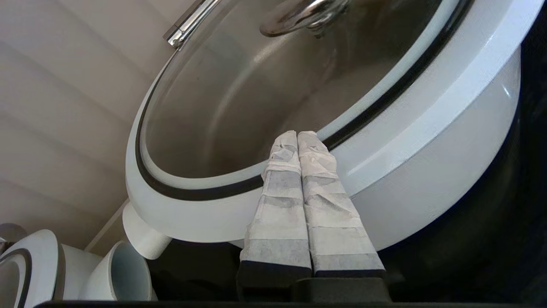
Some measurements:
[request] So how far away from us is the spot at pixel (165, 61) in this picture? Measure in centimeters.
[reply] 41.0cm
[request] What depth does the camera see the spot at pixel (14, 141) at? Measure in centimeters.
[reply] 35.4cm
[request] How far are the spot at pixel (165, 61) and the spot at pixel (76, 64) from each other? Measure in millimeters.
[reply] 110mm
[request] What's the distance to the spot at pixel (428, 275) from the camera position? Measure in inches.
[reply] 7.3in
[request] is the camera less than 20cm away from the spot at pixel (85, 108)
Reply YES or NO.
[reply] NO
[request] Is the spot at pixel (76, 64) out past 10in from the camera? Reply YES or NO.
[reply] YES
